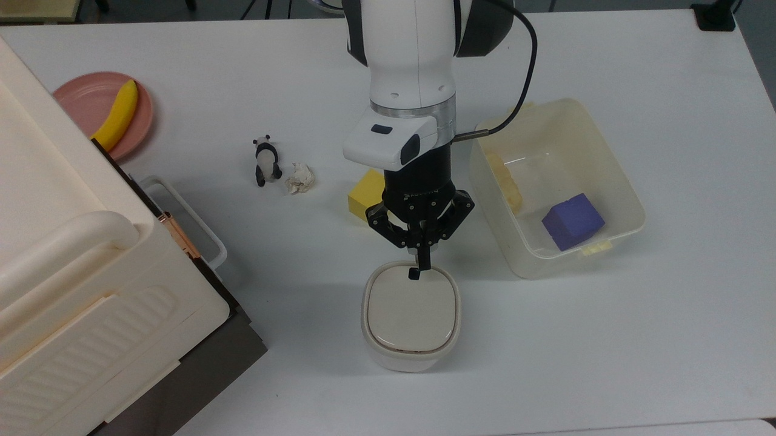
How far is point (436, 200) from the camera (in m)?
0.608
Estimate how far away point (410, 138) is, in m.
0.508
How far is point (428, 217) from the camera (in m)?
0.619
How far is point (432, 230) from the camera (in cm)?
63.0
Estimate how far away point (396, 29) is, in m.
0.471
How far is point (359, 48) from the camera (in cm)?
54.6
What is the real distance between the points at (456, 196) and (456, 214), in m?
0.022
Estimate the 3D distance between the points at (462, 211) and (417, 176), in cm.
9.3
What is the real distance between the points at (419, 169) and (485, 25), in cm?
16.5
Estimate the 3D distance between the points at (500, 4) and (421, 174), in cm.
18.9
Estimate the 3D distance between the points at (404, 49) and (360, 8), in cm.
8.2
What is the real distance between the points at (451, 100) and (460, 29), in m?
0.086
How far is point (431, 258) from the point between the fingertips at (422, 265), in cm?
1.8
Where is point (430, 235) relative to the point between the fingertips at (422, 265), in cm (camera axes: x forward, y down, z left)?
-4.0, -3.9, -0.6
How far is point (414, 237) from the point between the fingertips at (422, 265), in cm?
5.8
